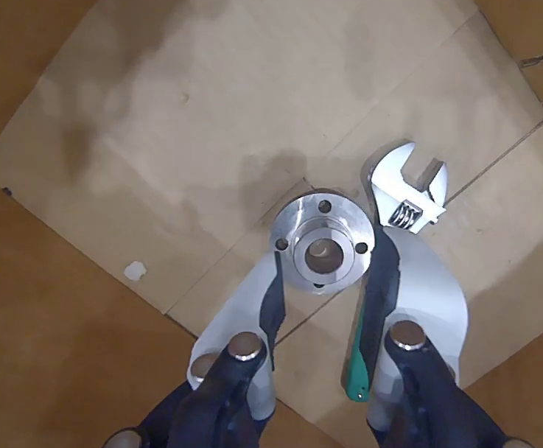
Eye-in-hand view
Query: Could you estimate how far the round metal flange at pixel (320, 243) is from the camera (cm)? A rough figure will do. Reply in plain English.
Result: Measured from the camera, the round metal flange at pixel (320, 243) is 18 cm away.
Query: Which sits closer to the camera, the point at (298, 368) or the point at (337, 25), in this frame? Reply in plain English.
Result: The point at (298, 368) and the point at (337, 25) differ in depth, and the closer of them is the point at (337, 25).
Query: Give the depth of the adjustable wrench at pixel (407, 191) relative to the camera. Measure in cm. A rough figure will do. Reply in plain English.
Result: The z-distance from the camera to the adjustable wrench at pixel (407, 191) is 17 cm.
